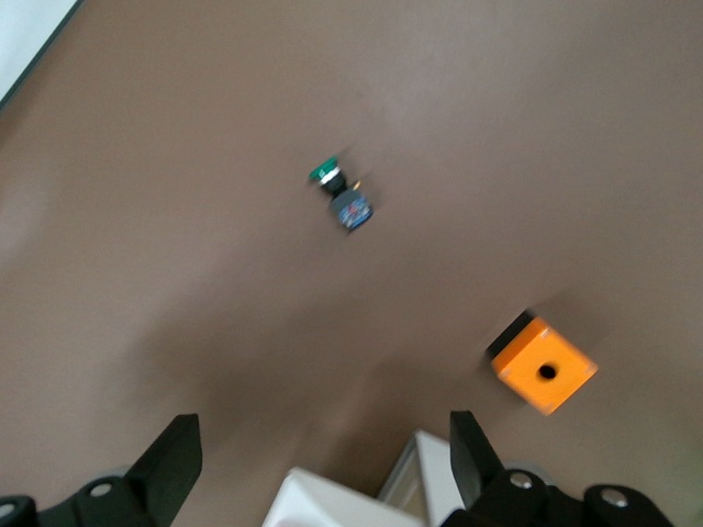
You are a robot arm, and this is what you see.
1. What is the Euclidean distance from the gripper fingertips to the orange box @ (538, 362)? (Unit: cm)
36.6 centimetres
